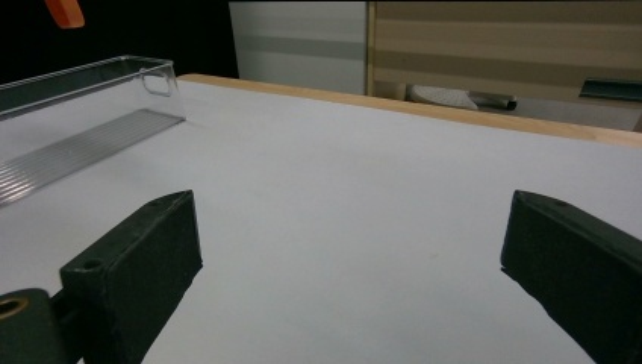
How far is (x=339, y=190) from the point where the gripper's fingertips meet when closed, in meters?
0.170

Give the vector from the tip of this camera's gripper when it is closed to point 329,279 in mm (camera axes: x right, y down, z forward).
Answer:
(-3, 52, 92)

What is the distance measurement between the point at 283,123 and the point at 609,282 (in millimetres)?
366

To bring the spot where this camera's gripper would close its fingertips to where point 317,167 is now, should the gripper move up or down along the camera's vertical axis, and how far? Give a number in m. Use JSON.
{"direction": "up", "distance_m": 0.023}

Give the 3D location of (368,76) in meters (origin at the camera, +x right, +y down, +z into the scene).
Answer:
(0.229, -0.491, 1.520)

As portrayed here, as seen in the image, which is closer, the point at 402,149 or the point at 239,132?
the point at 402,149

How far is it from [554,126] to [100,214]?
1.636 feet

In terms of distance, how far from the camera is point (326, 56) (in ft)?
5.062

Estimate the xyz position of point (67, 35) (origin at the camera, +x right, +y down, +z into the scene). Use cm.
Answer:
(-73.8, -43.1, 95.5)

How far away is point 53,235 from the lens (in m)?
0.249

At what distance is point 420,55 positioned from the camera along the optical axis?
4.519 ft

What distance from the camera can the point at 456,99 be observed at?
6.087 ft

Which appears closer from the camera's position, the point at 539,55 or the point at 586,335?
the point at 586,335

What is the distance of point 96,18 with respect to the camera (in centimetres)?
100.2

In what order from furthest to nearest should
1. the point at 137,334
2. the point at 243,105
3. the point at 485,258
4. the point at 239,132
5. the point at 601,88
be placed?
the point at 601,88, the point at 243,105, the point at 239,132, the point at 485,258, the point at 137,334

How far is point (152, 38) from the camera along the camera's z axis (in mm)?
1167

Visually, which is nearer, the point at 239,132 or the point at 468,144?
the point at 468,144

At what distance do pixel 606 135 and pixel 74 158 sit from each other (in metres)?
0.594

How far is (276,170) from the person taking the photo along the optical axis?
1.029 feet

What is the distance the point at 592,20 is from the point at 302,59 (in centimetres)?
112.2

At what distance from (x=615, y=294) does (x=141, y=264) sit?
3.77 inches

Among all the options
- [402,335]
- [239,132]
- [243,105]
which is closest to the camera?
[402,335]

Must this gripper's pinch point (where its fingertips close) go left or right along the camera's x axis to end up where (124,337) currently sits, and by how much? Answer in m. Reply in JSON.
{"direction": "left", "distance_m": 0.046}

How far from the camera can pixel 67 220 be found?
0.264 m

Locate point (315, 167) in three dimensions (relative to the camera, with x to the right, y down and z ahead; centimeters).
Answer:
(-0.3, -1.5, 31.5)

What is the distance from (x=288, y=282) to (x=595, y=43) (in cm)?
138.3

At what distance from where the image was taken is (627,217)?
9.22 inches
